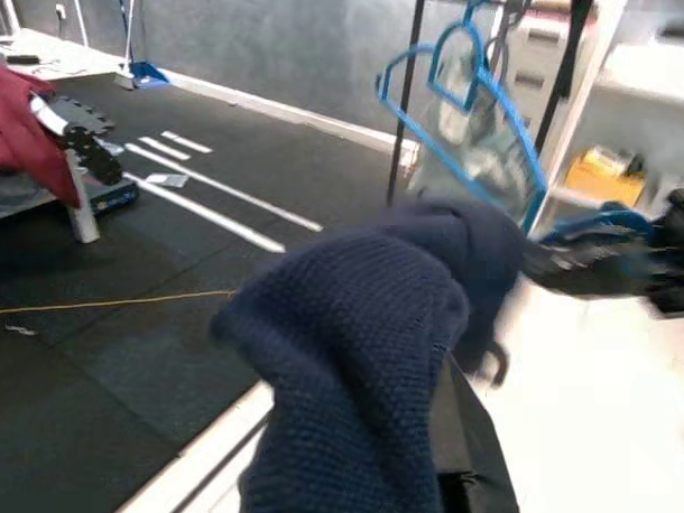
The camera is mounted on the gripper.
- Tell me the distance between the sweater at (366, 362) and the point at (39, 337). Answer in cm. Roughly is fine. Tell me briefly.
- Approximately 118cm.
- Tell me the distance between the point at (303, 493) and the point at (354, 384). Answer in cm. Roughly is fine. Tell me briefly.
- Approximately 2cm.
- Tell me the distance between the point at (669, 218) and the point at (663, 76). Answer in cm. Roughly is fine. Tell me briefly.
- Approximately 149cm.
